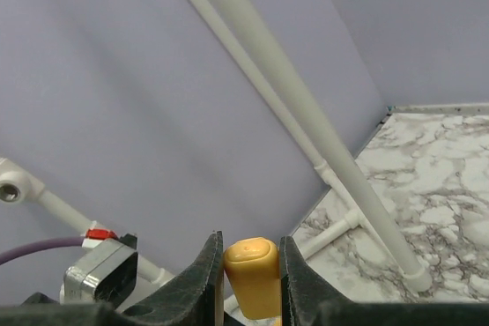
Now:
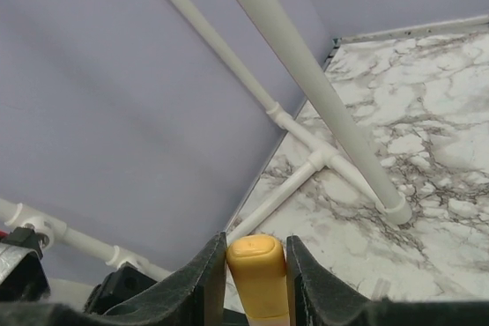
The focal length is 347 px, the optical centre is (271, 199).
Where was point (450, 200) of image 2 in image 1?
[472, 276]
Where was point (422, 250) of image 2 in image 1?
hidden
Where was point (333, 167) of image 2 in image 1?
[366, 227]
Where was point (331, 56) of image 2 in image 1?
[383, 123]
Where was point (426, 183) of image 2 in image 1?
[452, 256]
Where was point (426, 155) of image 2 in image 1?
[456, 228]
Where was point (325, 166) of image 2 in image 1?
[359, 225]
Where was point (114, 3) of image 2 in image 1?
[195, 69]
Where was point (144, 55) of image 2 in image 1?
[213, 110]
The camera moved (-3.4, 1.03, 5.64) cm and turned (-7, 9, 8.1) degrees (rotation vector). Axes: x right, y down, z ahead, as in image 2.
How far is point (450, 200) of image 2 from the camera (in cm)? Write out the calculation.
Same point in image 1: (472, 276)
Lens distortion: small
Corrected for the turn = (472, 276) rotated by (7, -9, -8.1) degrees = (408, 206)
Parallax in x = 408 - 450 = -42 px
Pixels from centre = 408 - 271 = 137 px
Depth = (focal length * move right - pixels from centre * move ahead) / parallax = (347 * (-3.4) - 137 * 5.64) / (-42) = (-1179.8 - 772.68) / (-42) = -1952.48 / (-42) = 46.5 cm
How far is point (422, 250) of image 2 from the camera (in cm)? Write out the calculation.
Same point in image 1: hidden, so can't triangulate
Depth by eye ~ 45.8 cm
